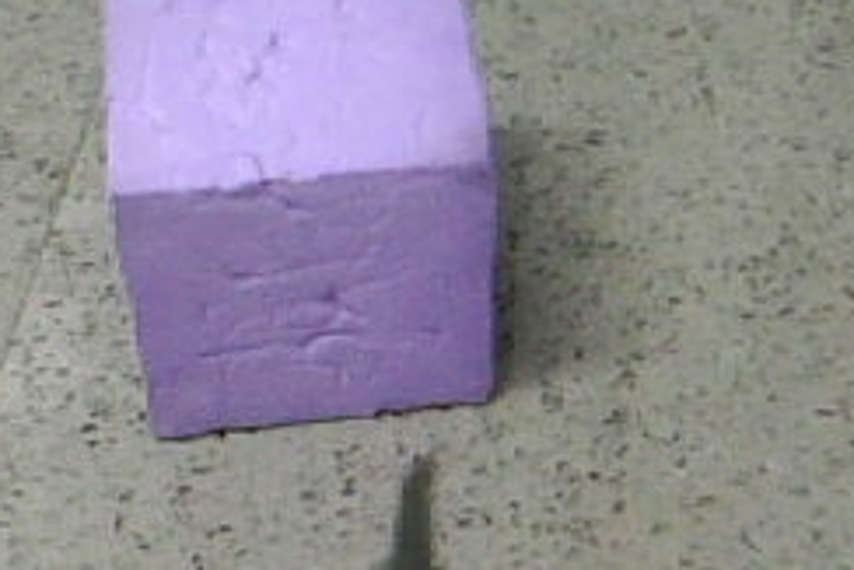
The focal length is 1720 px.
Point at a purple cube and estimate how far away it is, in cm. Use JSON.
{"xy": [295, 96], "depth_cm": 26.5}
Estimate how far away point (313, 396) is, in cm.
28.9
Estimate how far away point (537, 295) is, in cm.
31.3
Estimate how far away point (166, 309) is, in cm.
27.0
